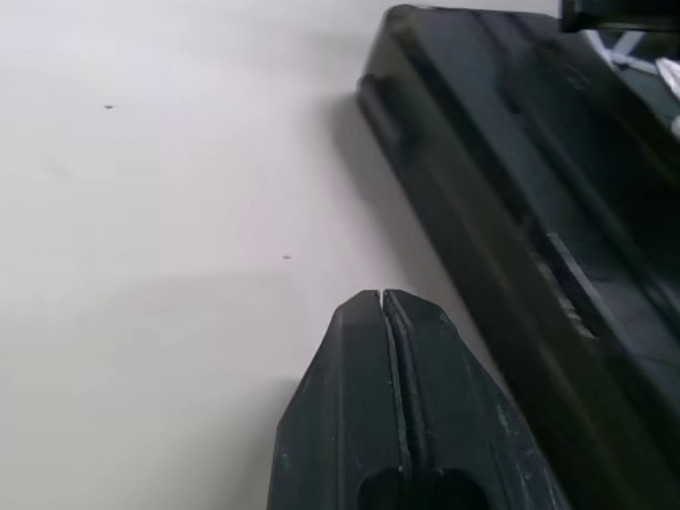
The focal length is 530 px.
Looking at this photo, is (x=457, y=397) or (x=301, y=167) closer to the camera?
(x=457, y=397)

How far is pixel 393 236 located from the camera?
139mm

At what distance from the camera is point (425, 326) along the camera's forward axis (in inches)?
3.02

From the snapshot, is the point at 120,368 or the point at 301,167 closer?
the point at 120,368

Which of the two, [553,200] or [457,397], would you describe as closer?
[457,397]

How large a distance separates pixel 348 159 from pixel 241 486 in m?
0.094

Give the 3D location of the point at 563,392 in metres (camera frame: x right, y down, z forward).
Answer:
(0.044, 0.027, 0.104)

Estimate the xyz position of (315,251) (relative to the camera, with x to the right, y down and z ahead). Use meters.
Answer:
(-0.006, -0.001, 0.129)

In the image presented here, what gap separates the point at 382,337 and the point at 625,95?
0.413ft

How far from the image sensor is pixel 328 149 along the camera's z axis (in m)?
0.152

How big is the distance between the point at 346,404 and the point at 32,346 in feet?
0.213

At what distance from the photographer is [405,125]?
145mm

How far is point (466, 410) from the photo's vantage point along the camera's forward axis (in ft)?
0.209

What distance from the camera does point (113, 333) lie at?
0.330 ft

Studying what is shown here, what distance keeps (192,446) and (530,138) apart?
0.102 m

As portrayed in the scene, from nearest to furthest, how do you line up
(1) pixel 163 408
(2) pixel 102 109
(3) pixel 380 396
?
(3) pixel 380 396, (1) pixel 163 408, (2) pixel 102 109

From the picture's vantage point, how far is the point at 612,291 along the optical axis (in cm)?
10.3

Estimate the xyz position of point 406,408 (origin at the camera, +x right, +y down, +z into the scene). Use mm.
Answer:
(8, 18, 63)

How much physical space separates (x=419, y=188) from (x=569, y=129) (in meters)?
0.041

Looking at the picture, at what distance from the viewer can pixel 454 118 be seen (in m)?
0.131

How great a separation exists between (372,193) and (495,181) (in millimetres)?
37

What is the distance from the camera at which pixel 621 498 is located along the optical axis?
0.094 m

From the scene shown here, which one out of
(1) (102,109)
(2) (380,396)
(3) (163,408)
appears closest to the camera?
(2) (380,396)
